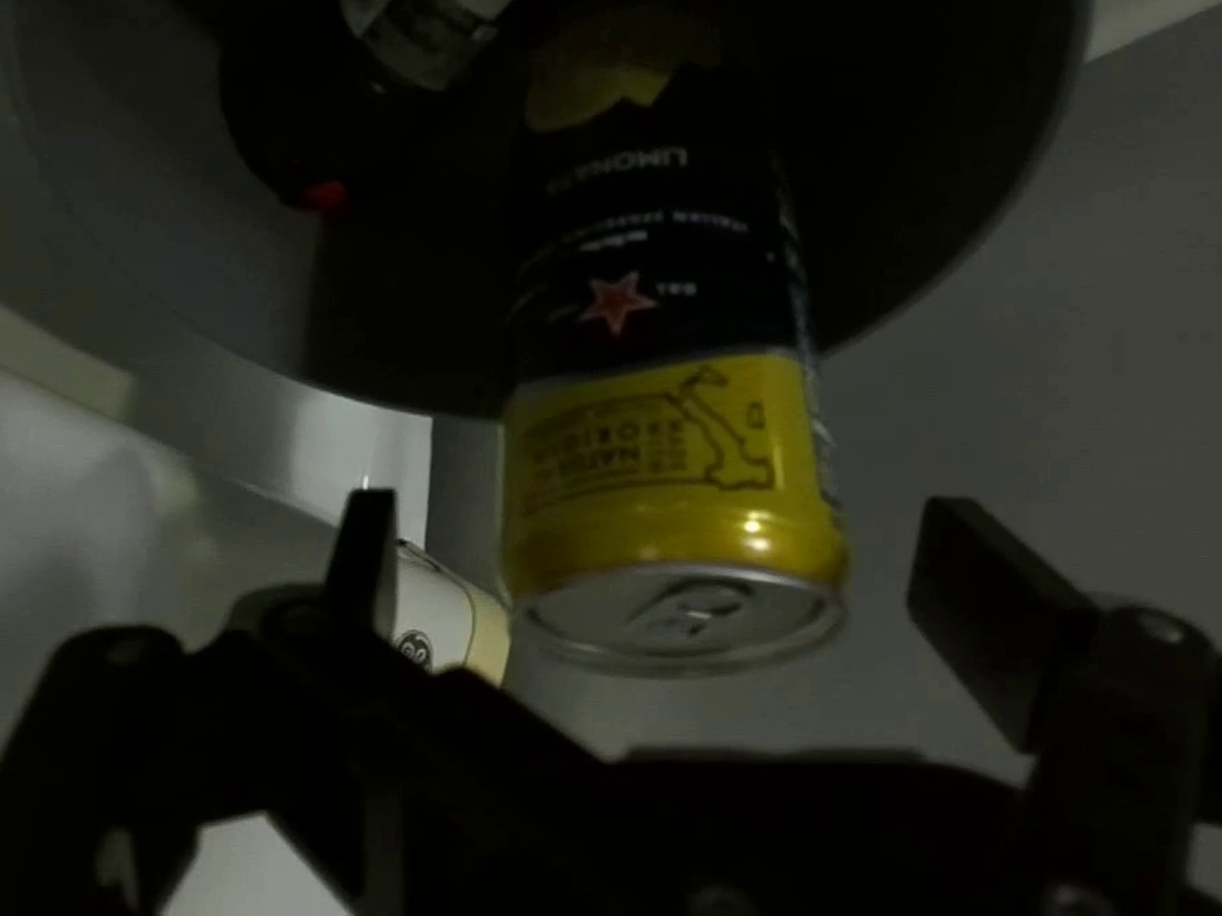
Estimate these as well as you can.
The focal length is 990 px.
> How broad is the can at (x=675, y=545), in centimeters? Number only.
5.1
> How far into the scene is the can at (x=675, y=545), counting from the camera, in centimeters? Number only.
14.3
